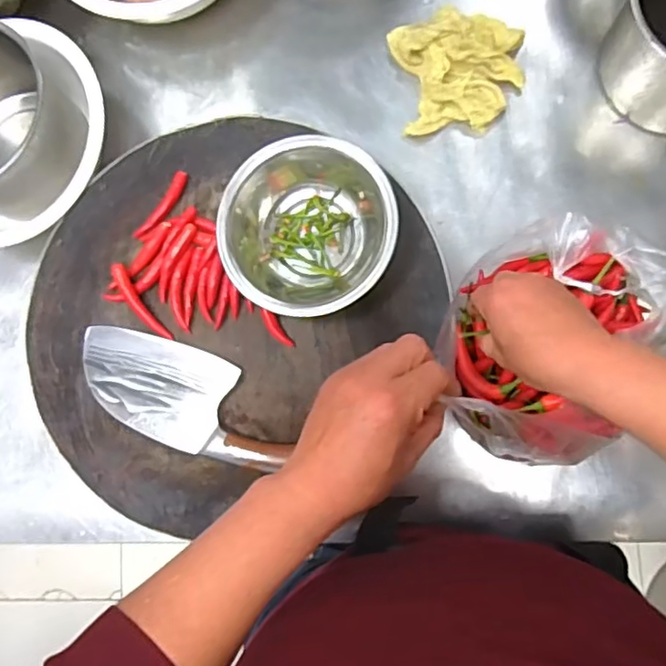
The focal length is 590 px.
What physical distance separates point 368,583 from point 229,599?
3.63 inches

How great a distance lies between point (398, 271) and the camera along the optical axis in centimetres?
56.0

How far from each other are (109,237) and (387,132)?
1.044 feet

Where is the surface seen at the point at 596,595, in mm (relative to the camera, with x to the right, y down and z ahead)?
(149, 149, 338)

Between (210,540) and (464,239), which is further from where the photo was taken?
(464,239)

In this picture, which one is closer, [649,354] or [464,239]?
[649,354]

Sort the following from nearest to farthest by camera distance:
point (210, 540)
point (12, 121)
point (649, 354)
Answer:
point (210, 540) → point (649, 354) → point (12, 121)

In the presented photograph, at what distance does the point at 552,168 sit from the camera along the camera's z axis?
63.5cm

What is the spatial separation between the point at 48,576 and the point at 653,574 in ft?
4.461

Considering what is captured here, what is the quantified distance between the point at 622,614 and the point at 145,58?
2.331ft

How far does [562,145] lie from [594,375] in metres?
0.349

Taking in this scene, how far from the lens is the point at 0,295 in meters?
0.672

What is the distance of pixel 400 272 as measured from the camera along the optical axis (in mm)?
559

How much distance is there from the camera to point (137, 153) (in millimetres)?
601

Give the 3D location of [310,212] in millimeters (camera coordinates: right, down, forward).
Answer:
(-22, -116, 575)

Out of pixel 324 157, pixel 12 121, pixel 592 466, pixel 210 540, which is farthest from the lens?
pixel 12 121

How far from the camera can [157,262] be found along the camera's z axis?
0.574m

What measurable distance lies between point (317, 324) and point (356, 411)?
8.06 inches

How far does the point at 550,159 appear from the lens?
2.088 ft

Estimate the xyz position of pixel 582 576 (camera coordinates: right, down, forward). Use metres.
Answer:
(0.151, 0.148, 0.360)

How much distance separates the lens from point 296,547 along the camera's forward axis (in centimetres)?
34.8

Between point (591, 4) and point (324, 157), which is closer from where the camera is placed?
point (324, 157)

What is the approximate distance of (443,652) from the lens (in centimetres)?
28.8
